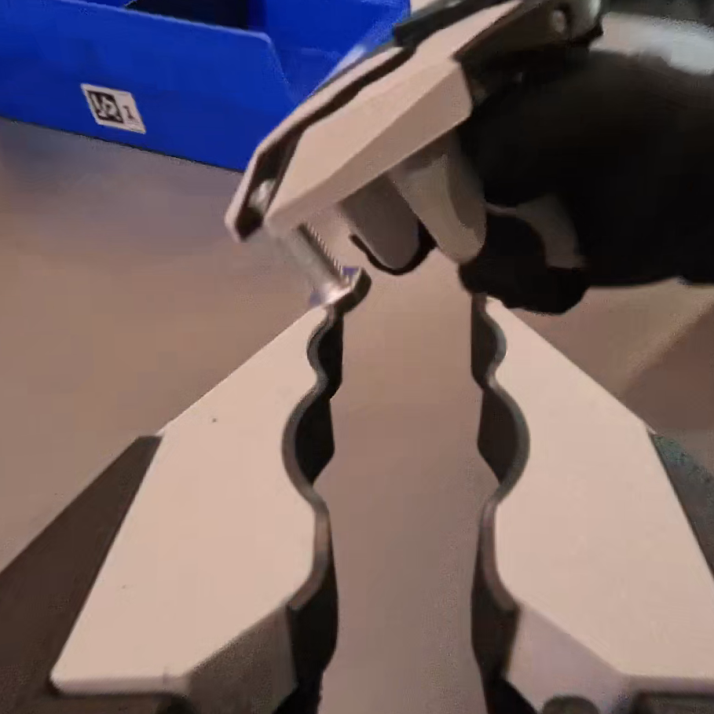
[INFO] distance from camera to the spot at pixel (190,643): 6.6 cm
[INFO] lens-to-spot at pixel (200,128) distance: 43.8 cm
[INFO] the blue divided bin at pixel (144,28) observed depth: 39.0 cm
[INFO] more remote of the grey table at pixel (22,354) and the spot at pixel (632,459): The grey table at pixel (22,354)
